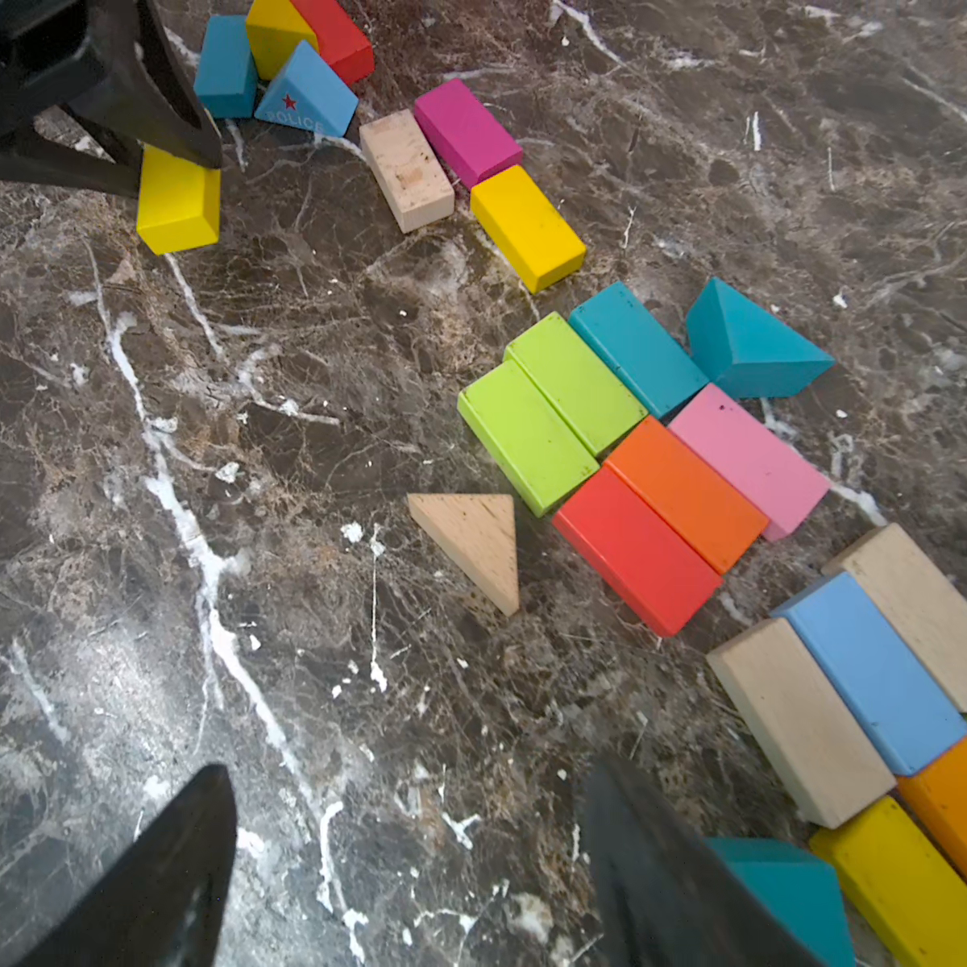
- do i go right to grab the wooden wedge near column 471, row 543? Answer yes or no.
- Yes.
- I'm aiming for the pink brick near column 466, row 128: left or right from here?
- Right.
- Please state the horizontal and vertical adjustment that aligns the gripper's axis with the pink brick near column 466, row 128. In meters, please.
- 0.025 meters right, 0.114 meters up.
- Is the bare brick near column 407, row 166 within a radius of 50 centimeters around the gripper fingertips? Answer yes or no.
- Yes.
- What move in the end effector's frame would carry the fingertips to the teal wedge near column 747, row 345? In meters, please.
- 0.134 meters right, 0.035 meters up, 0.159 meters forward.
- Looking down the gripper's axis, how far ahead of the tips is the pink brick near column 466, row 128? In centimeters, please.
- 26.7 centimeters.
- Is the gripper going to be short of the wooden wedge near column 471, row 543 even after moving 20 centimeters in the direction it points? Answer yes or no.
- No.
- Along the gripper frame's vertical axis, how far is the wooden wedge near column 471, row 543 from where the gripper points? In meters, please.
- 0.022 meters down.
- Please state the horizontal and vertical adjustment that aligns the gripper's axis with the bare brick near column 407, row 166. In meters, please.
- 0.006 meters left, 0.098 meters up.
